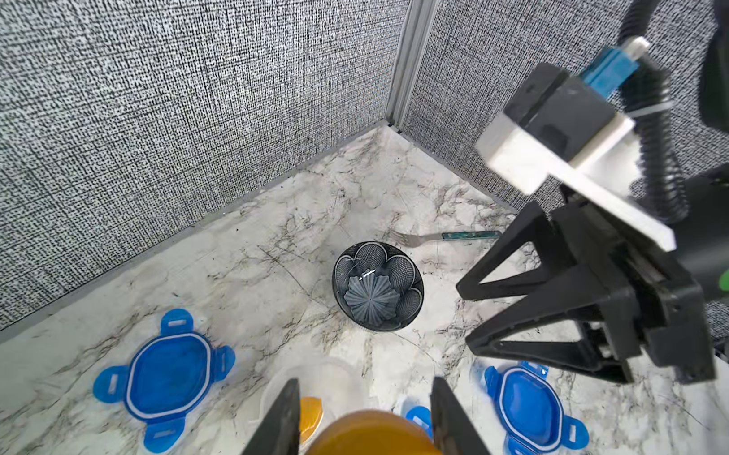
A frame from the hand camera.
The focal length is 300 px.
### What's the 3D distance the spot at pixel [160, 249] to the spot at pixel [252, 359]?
18.4cm.

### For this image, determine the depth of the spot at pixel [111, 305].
33.5cm.

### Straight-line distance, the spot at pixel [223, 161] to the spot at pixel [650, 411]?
65.2cm.

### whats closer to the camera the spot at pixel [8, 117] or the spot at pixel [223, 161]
The spot at pixel [8, 117].

